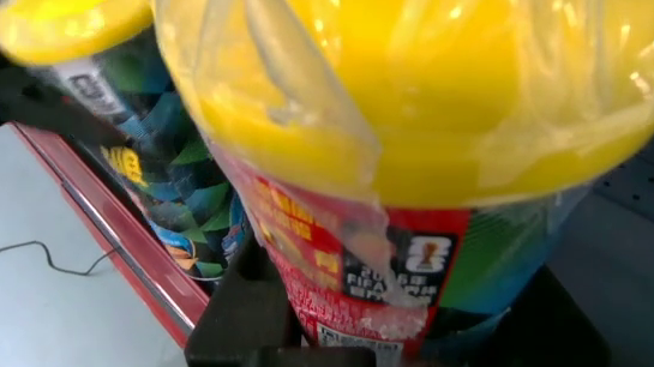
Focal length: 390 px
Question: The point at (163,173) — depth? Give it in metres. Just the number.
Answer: 0.198

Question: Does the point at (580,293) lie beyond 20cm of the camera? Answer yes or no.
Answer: yes

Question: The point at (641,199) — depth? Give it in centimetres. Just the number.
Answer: 32.1

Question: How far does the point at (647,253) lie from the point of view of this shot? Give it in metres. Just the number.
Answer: 0.305

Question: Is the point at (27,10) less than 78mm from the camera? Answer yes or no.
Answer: no

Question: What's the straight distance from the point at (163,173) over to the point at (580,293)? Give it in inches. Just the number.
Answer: 11.5

